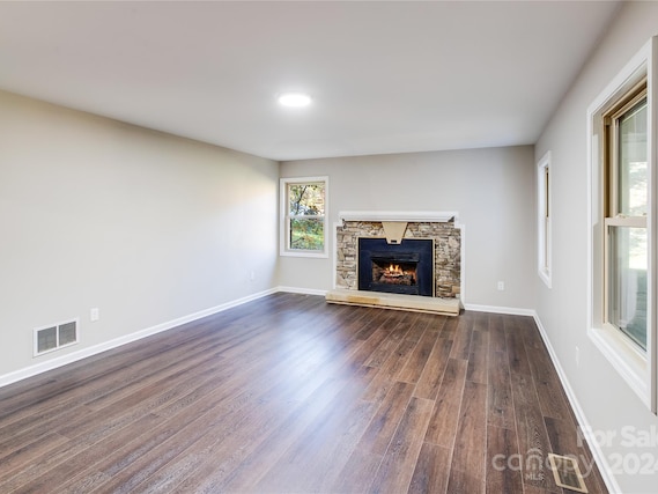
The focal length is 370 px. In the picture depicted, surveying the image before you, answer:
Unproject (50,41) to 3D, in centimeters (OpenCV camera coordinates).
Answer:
(-161, -119, 212)

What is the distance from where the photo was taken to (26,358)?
3.11m

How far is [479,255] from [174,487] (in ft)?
15.5

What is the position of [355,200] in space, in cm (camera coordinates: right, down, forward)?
(44, -76, 609)

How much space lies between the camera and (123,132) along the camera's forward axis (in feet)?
12.6

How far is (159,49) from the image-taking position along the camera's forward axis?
2.23m

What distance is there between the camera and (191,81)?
9.02 feet

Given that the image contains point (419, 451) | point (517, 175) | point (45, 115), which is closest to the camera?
point (419, 451)

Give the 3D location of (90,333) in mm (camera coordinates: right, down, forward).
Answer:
(-2339, 852, 3609)

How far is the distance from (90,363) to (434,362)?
10.5ft

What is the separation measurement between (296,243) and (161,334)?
3011 mm

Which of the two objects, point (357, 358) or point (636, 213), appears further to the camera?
point (357, 358)

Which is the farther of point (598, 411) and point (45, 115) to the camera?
point (45, 115)

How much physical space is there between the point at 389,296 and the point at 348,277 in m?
0.87

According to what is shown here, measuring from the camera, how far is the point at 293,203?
671cm

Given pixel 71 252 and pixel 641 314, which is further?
pixel 71 252

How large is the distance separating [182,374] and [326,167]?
4.13 m

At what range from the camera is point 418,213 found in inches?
222

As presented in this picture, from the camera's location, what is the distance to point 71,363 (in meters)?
3.39

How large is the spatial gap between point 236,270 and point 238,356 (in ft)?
7.34

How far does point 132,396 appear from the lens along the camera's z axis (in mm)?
2785

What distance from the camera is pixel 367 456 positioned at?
209 centimetres

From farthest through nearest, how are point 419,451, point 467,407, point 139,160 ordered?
point 139,160
point 467,407
point 419,451
